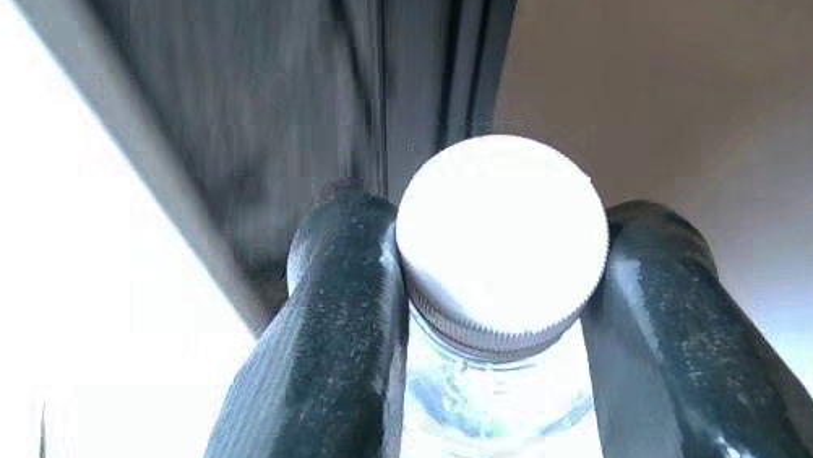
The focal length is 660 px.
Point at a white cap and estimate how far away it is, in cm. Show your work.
Location: (500, 218)
Edge pixels: (449, 342), (546, 147)
Size in pixels = √((546 − 449)² + (342 − 147)²) = 218 px
Actual size ≈ 2.9 cm
Distance from the camera = focal length × actual size ÷ size in pixels = 660 × 2.9 ÷ 218 = 8.8 cm
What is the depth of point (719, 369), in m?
0.061
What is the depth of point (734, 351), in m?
0.063
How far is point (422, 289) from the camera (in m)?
0.080
